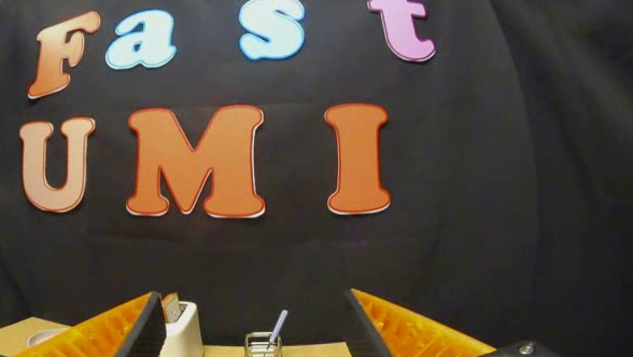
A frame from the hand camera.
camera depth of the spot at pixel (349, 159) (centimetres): 82.8
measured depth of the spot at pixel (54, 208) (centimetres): 77.8
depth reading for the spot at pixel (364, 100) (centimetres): 85.4
